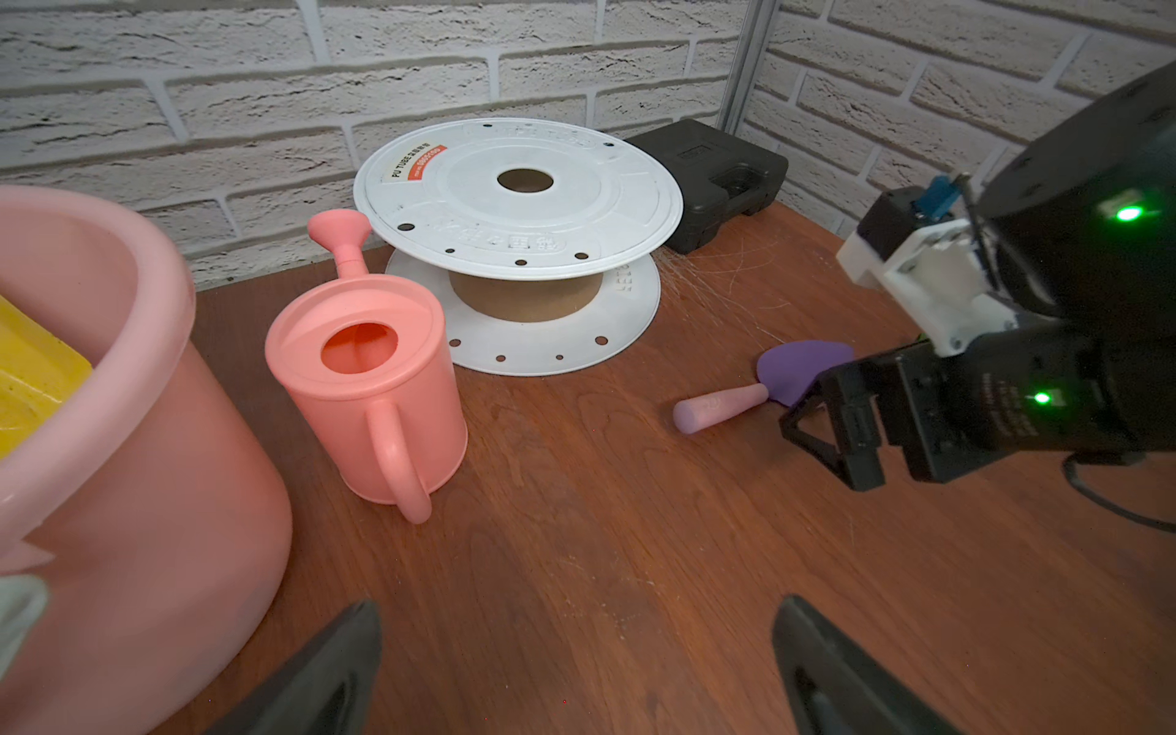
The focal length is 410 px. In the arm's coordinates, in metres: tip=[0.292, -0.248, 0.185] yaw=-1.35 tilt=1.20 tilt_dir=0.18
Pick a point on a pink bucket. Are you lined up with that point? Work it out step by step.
Pink bucket: pixel (141, 488)
Spot straight below the gripper: (544, 706)
Offset right in the picture: about -0.151 m
Offset up in the picture: about 0.044 m
Picture right, in the arm's axes = (cos(yaw), sin(yaw)) = (cos(-1.35), sin(-1.35)) = (0.219, -0.976)
Picture up, in the arm's axes = (-sin(yaw), cos(yaw)) = (0.976, 0.219)
Move = offset right * picture right + offset up * picture up = -0.151 * (0.219, -0.976) + 0.044 * (0.976, 0.219) = (0.010, 0.157) m
New position = tip + move = (0.292, -0.248) + (0.010, 0.157) = (0.302, -0.091) m
Distance to move = sqrt(0.010^2 + 0.157^2) = 0.157 m
Lined up (within 0.02 m)? 0.157 >= 0.02, so no
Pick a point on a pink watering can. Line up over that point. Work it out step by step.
Pink watering can: pixel (357, 350)
Spot straight below the gripper: (544, 706)
Offset right in the picture: about -0.122 m
Offset up in the picture: about 0.148 m
Picture right, in the arm's axes = (cos(yaw), sin(yaw)) = (cos(-1.35), sin(-1.35)) = (0.219, -0.976)
Picture up, in the arm's axes = (-sin(yaw), cos(yaw)) = (0.976, 0.219)
Move = offset right * picture right + offset up * picture up = -0.122 * (0.219, -0.976) + 0.148 * (0.976, 0.219) = (0.118, 0.151) m
New position = tip + move = (0.292, -0.248) + (0.118, 0.151) = (0.410, -0.097) m
Distance to move = sqrt(0.118^2 + 0.151^2) = 0.192 m
Lined up to begin with (within 0.02 m)? 0.192 >= 0.02, so no
